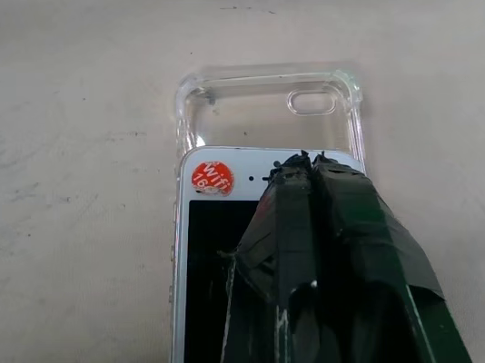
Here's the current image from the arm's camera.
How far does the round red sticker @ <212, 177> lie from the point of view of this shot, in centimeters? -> 9.3 cm
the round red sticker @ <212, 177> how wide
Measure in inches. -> 0.4 in
